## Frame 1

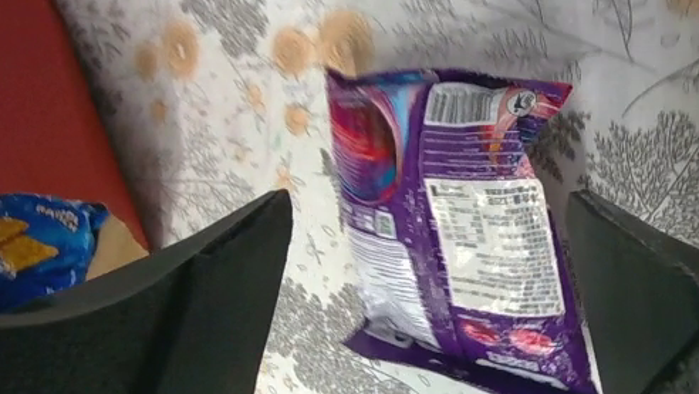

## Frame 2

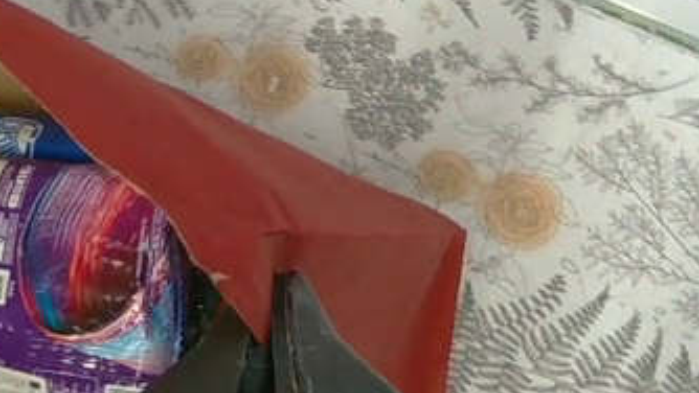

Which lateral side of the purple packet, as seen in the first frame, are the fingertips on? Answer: left
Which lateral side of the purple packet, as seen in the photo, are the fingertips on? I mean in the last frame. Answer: right
